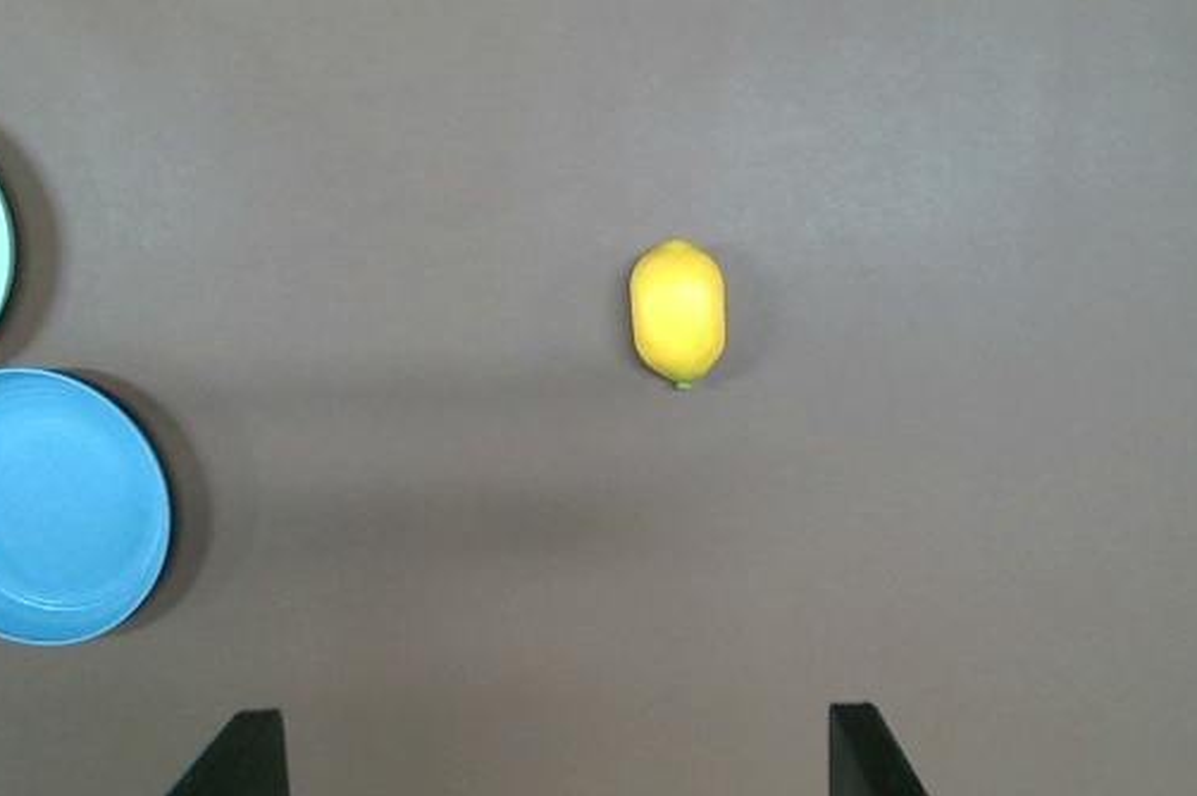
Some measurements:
The image puts the blue plate at a depth of 648 mm.
The physical width of the yellow lemon comes out to 58 mm.
The real-world length of the yellow lemon comes to approximately 91 mm.
The 3D distance between the blue plate at (36, 506) and the yellow lemon at (678, 313) comes to 476 mm.
